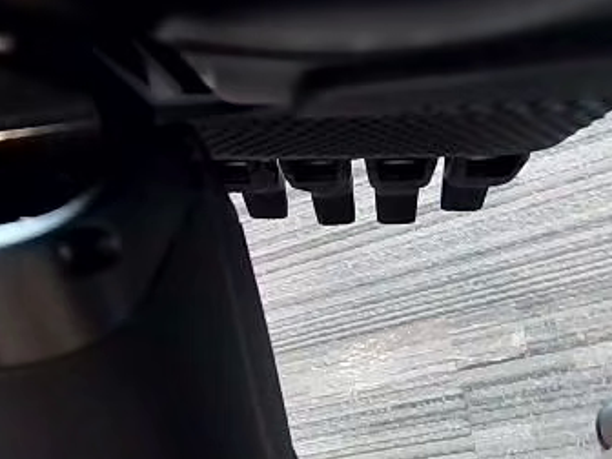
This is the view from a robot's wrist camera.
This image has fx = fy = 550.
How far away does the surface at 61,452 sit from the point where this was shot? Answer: It's 5.0 cm away.
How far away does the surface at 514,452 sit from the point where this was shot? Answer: It's 49.3 cm away.
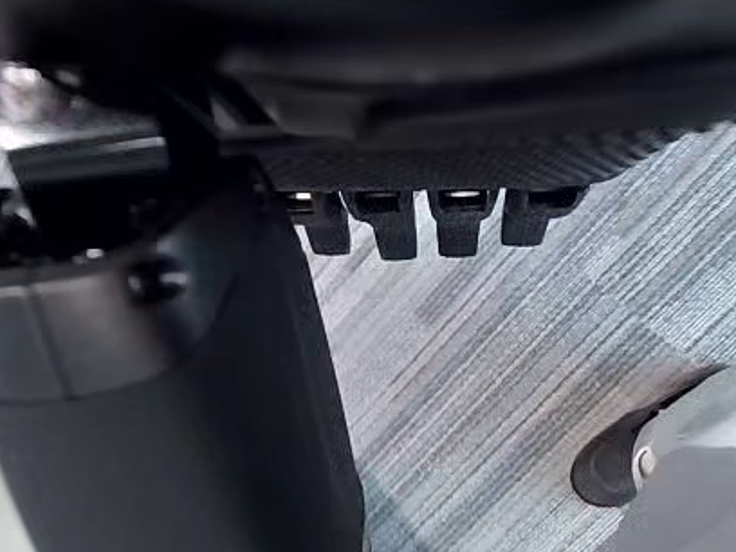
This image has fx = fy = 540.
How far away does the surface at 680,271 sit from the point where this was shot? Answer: It's 50.9 cm away.
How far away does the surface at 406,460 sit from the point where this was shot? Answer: It's 58.1 cm away.
